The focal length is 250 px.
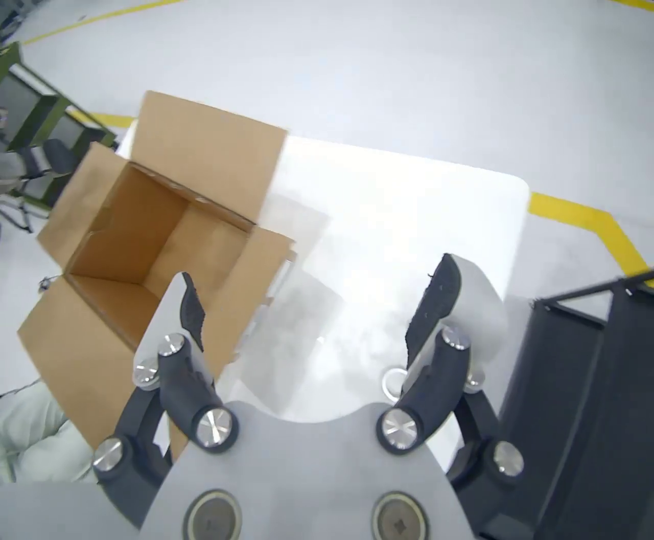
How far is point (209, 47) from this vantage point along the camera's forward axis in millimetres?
1682

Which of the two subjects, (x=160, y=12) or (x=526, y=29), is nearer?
(x=526, y=29)

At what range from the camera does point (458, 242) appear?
15.56 inches

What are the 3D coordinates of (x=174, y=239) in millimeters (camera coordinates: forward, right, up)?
(551, -323, 50)

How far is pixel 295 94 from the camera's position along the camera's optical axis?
1.36m

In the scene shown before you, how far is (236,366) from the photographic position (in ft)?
1.48

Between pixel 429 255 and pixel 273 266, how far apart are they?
0.29 metres

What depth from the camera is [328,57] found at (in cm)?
138.5

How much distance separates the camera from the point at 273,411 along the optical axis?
0.42m

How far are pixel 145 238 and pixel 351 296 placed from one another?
43.6 cm

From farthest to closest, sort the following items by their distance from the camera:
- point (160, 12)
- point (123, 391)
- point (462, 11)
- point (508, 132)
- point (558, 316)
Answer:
point (160, 12), point (462, 11), point (508, 132), point (558, 316), point (123, 391)

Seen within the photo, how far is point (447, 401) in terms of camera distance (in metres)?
0.06

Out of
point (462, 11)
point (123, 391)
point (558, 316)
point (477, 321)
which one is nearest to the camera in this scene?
point (477, 321)

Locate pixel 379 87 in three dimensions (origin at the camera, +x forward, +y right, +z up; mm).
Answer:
(1246, 339, 924)

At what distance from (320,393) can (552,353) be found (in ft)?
2.89

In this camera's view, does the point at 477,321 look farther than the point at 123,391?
No

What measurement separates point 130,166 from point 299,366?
0.46 m

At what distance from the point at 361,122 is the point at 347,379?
4.033 feet

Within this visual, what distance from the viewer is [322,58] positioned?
1.39 meters

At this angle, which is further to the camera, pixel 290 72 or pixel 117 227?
pixel 290 72

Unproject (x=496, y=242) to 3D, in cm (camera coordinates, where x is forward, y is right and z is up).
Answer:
(37.8, 29.3, 3.0)

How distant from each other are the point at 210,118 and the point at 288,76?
1407 millimetres

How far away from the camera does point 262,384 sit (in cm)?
43.2
